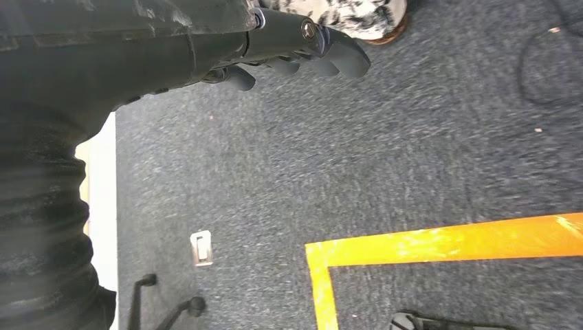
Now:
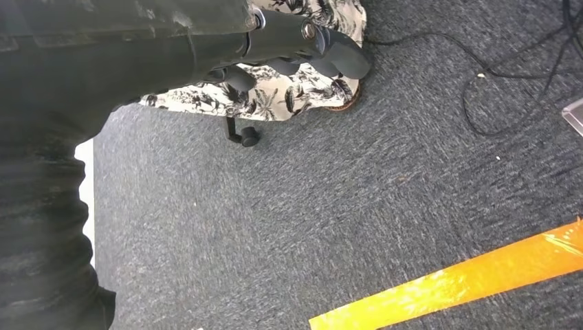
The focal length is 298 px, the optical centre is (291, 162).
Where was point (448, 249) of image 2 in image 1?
[454, 210]
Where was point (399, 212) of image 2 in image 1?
[415, 165]
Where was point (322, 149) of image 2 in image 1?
[349, 84]
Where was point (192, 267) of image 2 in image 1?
[204, 176]
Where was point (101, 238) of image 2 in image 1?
[121, 134]
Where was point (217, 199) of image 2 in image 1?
[234, 116]
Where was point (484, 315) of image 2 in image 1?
[470, 274]
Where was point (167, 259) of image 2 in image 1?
[181, 165]
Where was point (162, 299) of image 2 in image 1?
[174, 199]
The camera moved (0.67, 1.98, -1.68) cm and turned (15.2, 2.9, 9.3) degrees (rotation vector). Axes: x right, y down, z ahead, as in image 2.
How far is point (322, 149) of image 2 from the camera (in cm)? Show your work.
Match in image 1: (349, 84)
Lens distortion: small
Without the rotation = (349, 84) rotated by (-15.2, -2.9, -9.3) degrees = (325, 158)
Parallax in y = 158 − 149 = 9 px, too small to triangulate
Estimated depth ≈ 68.7 cm
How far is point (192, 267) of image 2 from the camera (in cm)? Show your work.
Match in image 1: (204, 176)
Lens distortion: small
Without the rotation = (204, 176) rotated by (-15.2, -2.9, -9.3) degrees = (192, 275)
Parallax in y = 275 − 267 = 8 px, too small to triangulate
Estimated depth ≈ 95.8 cm
